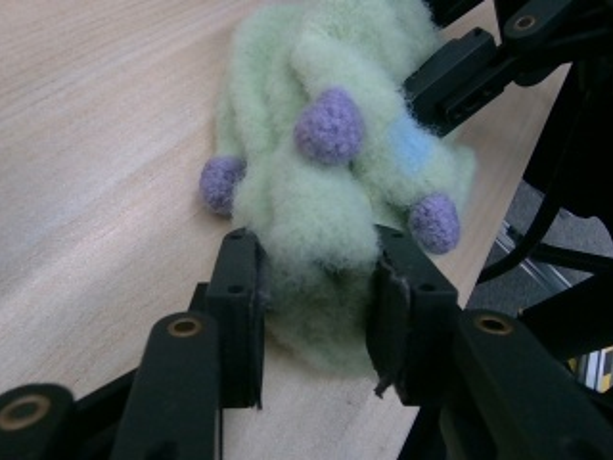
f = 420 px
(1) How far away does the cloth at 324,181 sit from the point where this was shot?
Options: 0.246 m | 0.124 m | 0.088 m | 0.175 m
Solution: 0.088 m
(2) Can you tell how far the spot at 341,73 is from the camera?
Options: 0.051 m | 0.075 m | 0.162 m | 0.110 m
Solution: 0.110 m
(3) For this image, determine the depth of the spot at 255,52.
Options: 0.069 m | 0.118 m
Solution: 0.118 m
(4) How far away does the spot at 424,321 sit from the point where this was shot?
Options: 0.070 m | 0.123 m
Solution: 0.070 m
